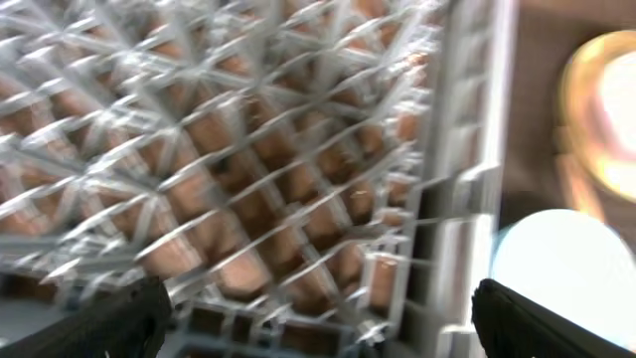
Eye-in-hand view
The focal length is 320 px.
the yellow plate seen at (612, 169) left-right relation to gripper: right
sideways move to the grey dish rack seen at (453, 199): 3.6 inches to the right
the grey dish rack forward distance from tips along the gripper's axis: 4.7 inches
